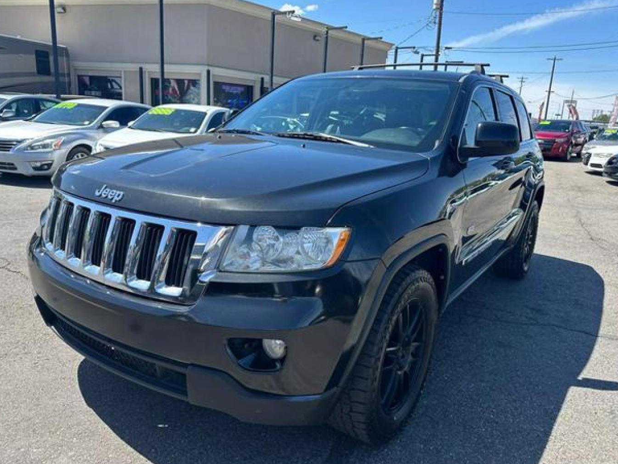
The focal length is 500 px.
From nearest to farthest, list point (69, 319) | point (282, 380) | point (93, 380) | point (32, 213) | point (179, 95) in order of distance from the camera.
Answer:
point (282, 380)
point (69, 319)
point (93, 380)
point (32, 213)
point (179, 95)

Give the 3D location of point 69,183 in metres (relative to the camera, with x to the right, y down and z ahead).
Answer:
(-1.17, -0.24, 2.43)

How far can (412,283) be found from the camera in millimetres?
2336

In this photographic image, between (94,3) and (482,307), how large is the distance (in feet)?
96.0

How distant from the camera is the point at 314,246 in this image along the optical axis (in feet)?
6.29

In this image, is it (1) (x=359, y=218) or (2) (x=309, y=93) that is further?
(2) (x=309, y=93)

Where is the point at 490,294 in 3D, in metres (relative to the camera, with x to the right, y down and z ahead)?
(1.72, 0.59, 4.71)

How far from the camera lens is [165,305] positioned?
1929 mm

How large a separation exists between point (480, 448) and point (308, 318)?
4.26 ft

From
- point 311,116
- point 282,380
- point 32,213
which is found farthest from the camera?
point 32,213

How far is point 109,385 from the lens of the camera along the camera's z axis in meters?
2.80

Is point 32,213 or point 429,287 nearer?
point 429,287

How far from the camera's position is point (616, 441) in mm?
2576

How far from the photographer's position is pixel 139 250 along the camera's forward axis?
2.03m

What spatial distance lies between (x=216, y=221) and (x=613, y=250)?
664cm

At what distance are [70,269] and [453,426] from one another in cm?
207

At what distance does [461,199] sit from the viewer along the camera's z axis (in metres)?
2.92

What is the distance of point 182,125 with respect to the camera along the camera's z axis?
966 cm

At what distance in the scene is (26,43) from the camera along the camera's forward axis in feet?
75.0

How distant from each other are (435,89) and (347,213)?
169 centimetres

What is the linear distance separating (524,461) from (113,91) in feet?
98.8

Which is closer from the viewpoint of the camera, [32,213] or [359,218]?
[359,218]

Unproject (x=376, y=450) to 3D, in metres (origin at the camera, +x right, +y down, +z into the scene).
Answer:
(0.32, 1.04, 2.39)
